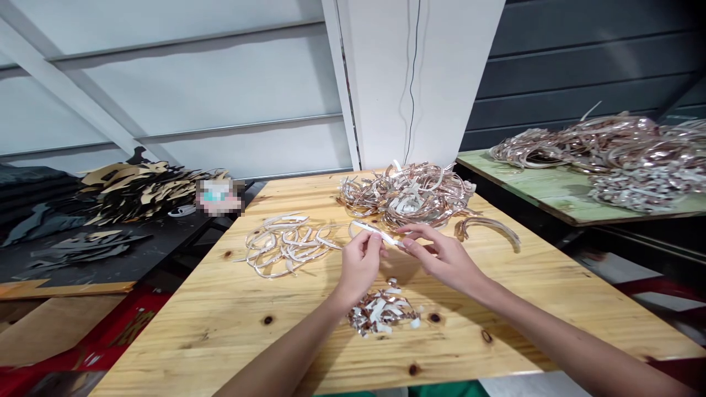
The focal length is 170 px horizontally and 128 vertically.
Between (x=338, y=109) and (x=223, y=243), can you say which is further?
(x=338, y=109)

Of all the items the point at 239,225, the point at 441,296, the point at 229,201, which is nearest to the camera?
the point at 441,296

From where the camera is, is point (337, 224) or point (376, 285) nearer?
point (376, 285)

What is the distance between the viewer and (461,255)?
0.779 ft

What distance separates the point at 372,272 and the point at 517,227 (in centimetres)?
40.5

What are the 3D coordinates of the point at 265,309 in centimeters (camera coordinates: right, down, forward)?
(-15.4, 25.7, 30.2)

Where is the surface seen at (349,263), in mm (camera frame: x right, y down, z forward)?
(-7, 129, 259)

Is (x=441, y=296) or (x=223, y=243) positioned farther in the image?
(x=223, y=243)

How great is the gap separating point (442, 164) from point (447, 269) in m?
0.74

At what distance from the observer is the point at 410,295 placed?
0.30 metres

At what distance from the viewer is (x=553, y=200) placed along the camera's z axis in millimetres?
460

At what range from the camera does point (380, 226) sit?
466 millimetres

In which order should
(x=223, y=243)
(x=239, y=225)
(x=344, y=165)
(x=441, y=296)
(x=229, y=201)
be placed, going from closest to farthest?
(x=441, y=296) → (x=223, y=243) → (x=239, y=225) → (x=229, y=201) → (x=344, y=165)

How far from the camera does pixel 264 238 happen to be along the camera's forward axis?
18.13 inches

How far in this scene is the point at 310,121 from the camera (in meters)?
0.73

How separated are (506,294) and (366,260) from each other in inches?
7.15

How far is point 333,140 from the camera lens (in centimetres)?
77.7

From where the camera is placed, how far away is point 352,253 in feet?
0.87

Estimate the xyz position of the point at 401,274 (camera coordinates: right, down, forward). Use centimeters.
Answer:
(9.0, 19.2, 33.1)

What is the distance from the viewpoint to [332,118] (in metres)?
0.70

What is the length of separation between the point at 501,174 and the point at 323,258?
2.240 ft

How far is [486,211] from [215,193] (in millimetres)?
875

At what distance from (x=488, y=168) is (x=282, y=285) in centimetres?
81.2
